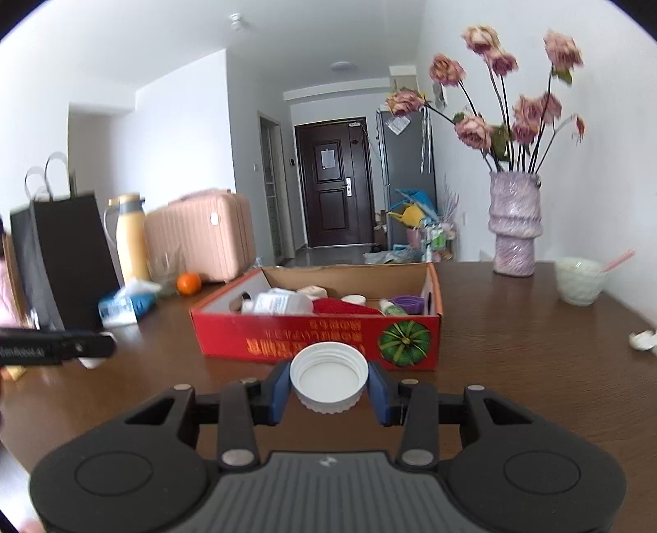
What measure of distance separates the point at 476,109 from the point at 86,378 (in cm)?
182.2

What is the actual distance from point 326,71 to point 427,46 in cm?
183.4

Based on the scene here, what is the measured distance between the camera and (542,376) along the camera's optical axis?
27.4 cm

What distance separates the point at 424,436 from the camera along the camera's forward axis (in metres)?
0.064

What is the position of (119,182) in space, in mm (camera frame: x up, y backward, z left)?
(1408, -2920, 2593)

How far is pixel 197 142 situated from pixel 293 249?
226.1cm

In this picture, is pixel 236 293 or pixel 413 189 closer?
pixel 236 293

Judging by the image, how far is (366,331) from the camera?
0.326 meters

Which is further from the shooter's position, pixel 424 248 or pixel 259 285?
pixel 424 248

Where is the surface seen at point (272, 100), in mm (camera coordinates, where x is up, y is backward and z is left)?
(2746, -3597, 798)

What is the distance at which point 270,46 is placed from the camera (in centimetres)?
237.4

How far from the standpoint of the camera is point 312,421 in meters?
0.271

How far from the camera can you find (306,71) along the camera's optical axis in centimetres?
323.1

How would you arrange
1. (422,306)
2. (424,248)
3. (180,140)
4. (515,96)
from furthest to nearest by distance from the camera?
(180,140)
(424,248)
(515,96)
(422,306)

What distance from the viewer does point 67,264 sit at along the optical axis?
1.527 feet

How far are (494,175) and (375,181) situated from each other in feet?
14.080

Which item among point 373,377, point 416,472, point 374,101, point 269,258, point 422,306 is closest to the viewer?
point 416,472

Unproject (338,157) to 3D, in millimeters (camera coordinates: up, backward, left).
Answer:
(2217, -4534, -146)

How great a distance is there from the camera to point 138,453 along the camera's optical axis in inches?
1.97

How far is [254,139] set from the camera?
3142 millimetres

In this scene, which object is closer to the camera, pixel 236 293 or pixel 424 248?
pixel 236 293

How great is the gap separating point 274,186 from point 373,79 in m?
2.237

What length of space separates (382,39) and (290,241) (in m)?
3.006
